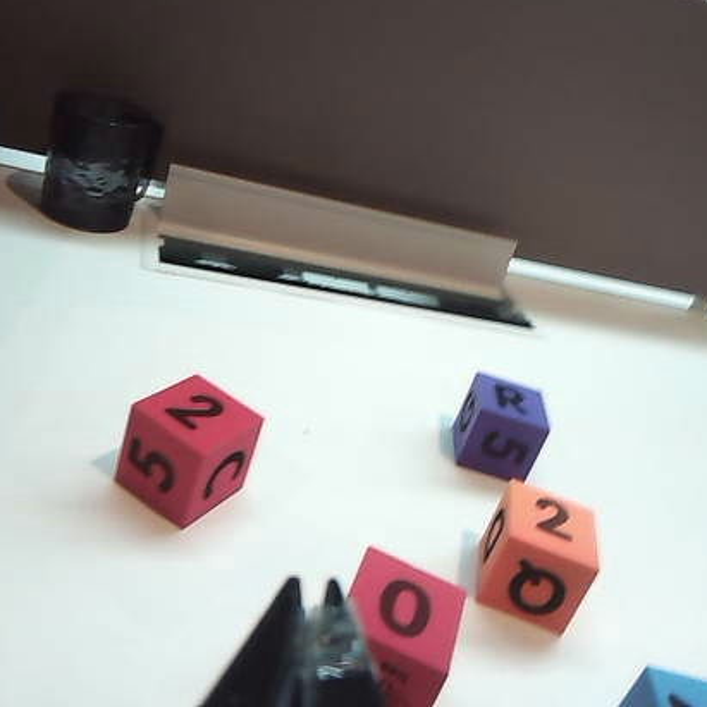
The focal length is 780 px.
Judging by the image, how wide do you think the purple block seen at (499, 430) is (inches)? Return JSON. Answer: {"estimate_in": 2.4}
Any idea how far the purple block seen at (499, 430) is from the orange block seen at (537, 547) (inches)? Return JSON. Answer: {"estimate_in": 4.8}
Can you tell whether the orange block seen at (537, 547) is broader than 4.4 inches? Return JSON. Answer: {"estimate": false}
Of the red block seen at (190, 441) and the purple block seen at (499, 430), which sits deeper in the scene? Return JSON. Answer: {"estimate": "purple block"}
